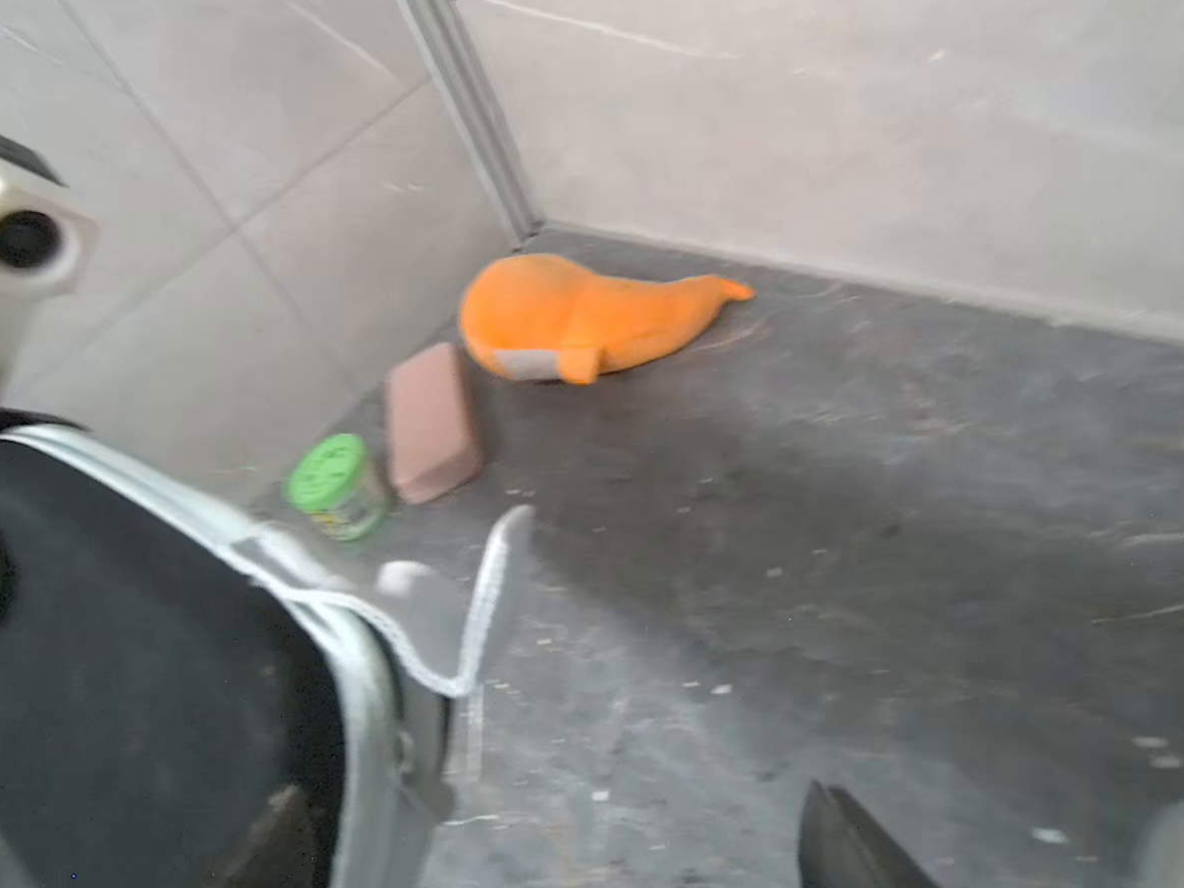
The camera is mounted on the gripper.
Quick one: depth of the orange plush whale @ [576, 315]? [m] Maybe 0.506 m.
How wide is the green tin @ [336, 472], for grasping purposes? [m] Just about 0.077 m.
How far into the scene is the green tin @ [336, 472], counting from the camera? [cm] The green tin @ [336, 472] sits about 51.6 cm away.
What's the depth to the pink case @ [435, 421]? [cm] The depth is 54.5 cm.
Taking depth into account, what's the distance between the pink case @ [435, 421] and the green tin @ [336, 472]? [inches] Close to 3.3 in.
